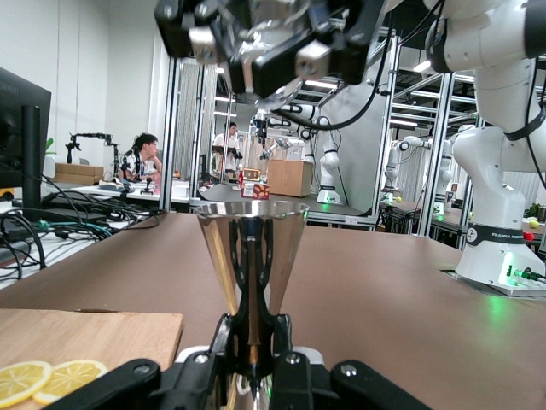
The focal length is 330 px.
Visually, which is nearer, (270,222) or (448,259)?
(270,222)

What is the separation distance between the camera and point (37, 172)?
2.978ft

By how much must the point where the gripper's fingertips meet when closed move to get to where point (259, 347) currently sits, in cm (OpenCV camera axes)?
(0.4, -0.6, -3.0)

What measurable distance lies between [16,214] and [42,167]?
0.346 meters

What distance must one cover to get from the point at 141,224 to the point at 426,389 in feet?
3.256

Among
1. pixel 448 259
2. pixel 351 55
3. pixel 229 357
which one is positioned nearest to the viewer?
pixel 229 357

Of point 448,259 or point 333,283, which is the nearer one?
point 333,283

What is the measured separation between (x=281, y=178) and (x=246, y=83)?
9.264 feet

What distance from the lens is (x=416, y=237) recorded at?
1476 millimetres

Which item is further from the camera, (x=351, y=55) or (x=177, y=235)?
(x=177, y=235)

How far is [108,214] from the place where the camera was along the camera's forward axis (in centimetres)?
113.2

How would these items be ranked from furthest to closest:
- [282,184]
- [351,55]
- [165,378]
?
1. [282,184]
2. [351,55]
3. [165,378]

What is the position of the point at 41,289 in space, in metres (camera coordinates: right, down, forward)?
(-0.376, 0.130, 0.524)

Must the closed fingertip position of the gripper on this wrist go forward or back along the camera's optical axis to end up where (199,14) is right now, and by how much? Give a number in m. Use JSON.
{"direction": "forward", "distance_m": 0.057}

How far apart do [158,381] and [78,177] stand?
267.7cm

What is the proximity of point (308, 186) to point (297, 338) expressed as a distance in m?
2.659

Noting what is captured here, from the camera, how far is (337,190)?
109.80 inches

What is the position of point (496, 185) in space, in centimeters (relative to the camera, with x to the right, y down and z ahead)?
(53.2, -5.5, 78.9)

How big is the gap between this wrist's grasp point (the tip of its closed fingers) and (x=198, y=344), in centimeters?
29.0

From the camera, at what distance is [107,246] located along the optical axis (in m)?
0.810

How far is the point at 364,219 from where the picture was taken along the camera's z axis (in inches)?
82.83

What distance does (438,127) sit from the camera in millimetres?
1482

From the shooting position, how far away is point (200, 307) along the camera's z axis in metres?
0.527

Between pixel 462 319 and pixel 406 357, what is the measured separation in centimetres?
22.0

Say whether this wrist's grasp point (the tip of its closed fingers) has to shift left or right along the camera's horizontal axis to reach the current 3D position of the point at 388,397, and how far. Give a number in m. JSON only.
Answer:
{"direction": "right", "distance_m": 0.043}

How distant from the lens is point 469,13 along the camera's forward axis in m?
0.502

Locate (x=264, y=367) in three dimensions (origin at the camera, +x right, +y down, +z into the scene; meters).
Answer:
(-0.004, 0.065, 0.135)
